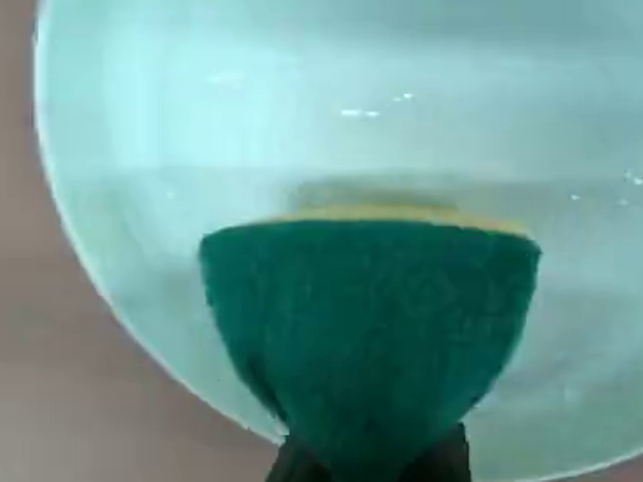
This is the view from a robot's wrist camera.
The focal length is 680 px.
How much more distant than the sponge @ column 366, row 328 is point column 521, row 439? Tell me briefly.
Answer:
Around 6.3 centimetres, I think.
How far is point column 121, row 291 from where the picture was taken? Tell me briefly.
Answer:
The camera is 18.3 centimetres from point column 121, row 291.
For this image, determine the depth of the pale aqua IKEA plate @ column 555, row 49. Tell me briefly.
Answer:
About 14.4 centimetres from the camera.
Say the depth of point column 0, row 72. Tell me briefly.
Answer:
Depth: 18.2 centimetres.
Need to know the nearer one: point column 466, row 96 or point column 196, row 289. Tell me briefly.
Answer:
It's point column 466, row 96.
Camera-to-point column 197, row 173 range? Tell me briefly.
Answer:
Estimated at 18.0 centimetres.
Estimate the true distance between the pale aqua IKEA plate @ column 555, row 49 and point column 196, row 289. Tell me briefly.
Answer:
~11.2 centimetres
